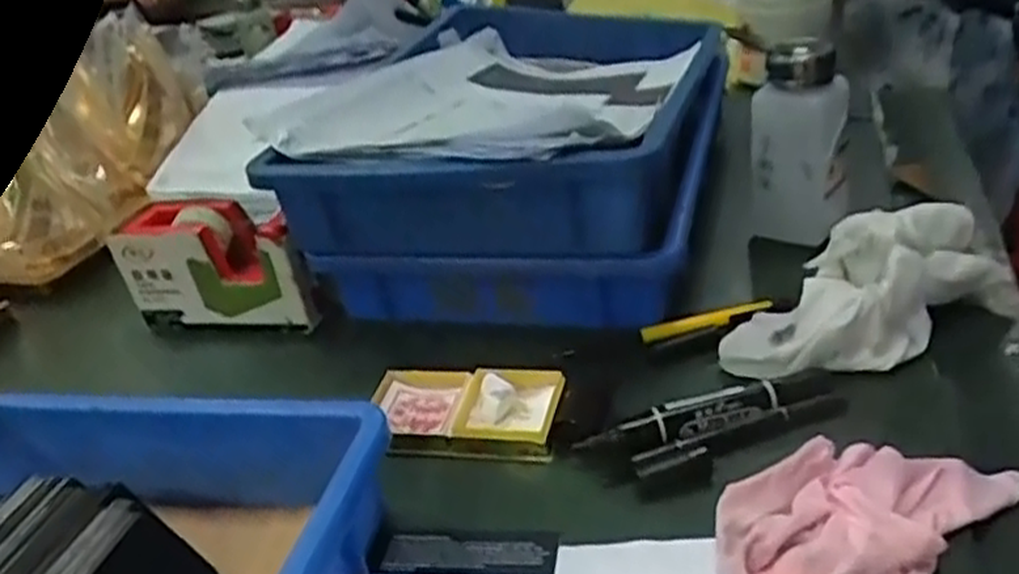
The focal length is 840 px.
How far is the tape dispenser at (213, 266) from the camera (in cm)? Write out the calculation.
Edges: (112, 258), (303, 266)
Actual span ≈ 13.4 cm
Span in the image = √((303 − 112)² + (266 − 258)²) = 191 px
Distance = focal length × actual span / span in the image = 840 × 13.4 / 191 = 58.9 cm
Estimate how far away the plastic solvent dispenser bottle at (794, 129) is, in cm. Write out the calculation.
Edges: (803, 37), (793, 243)
Actual span ≈ 13.2 cm
Span in the image = √((803 − 793)² + (243 − 37)²) = 206 px
Distance = focal length × actual span / span in the image = 840 × 13.2 / 206 = 53.8 cm
